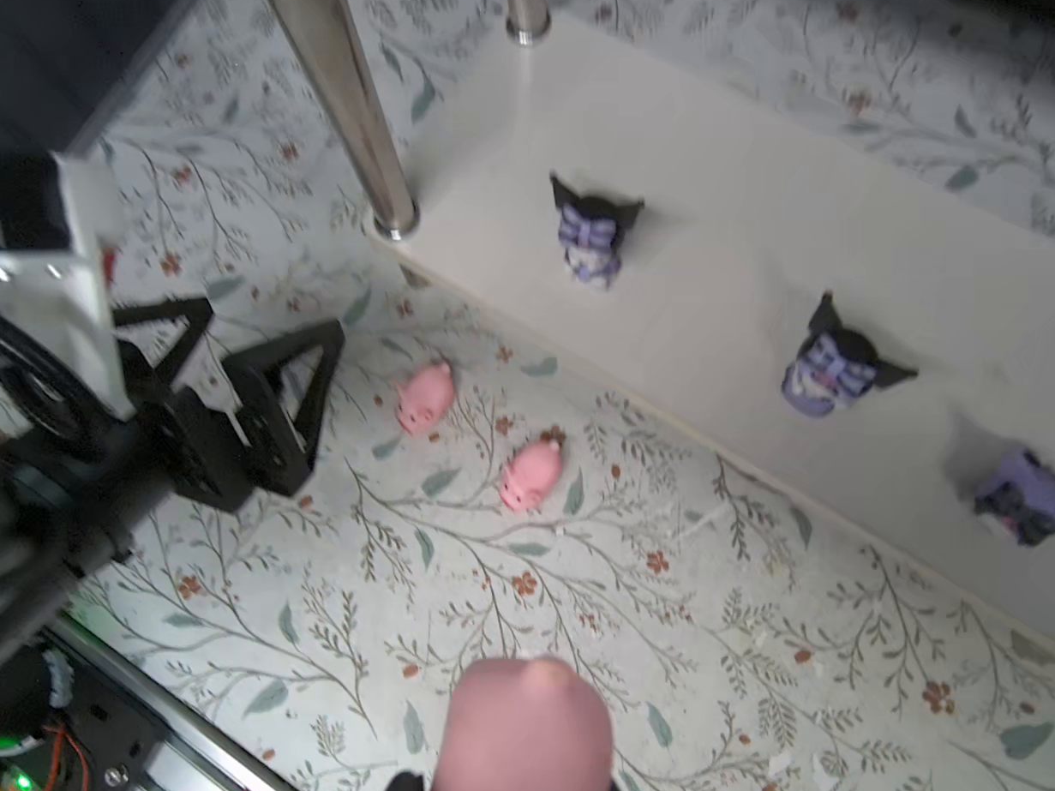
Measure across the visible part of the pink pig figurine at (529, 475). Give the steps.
True span ≈ 5.7 cm
Edge pixels: (507, 507), (561, 433)
Span in pixels = sqrt((561 - 507)^2 + (507 - 433)^2) = 92 px
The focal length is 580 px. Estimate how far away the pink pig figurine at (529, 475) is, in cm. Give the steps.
Depth = focal length * true span / span in pixels = 580 * 5.7 / 92 = 35.9 cm
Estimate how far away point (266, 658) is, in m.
0.39
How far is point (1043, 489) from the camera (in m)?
0.27
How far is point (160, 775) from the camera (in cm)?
38.1
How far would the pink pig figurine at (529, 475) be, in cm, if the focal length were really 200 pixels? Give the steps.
Depth = focal length * true span / span in pixels = 200 * 5.7 / 92 = 12.4 cm
